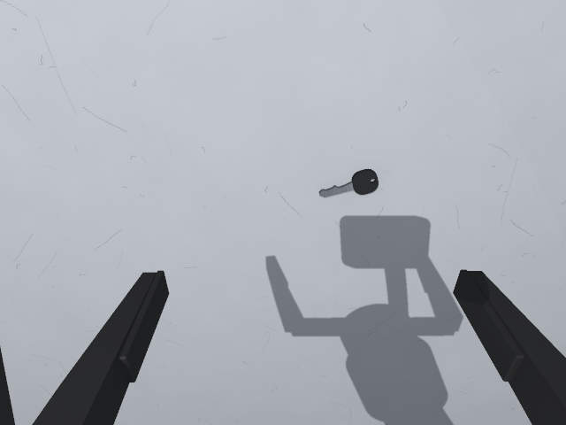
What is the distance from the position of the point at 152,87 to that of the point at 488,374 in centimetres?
42.4

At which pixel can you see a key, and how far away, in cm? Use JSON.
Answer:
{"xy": [356, 184], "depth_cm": 25.6}

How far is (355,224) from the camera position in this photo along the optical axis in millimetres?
278

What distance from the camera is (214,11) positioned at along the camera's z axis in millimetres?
202

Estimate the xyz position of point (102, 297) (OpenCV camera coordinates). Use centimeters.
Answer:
(-16.1, 7.5, 31.6)

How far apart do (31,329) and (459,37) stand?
425 mm

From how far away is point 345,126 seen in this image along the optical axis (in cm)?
23.7

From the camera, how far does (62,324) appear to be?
33.3 centimetres

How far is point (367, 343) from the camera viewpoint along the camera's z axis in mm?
351

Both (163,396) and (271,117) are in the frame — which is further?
(163,396)

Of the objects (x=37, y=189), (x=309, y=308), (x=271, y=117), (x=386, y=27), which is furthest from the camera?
(x=309, y=308)

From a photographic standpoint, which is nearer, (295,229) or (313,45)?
(313,45)

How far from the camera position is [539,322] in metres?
0.339

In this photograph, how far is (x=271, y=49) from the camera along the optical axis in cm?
21.3

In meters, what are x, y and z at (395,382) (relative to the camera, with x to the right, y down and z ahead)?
(0.123, 0.184, 0.385)

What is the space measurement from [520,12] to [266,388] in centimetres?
39.1

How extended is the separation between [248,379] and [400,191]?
259mm

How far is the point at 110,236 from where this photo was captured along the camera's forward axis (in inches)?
11.11
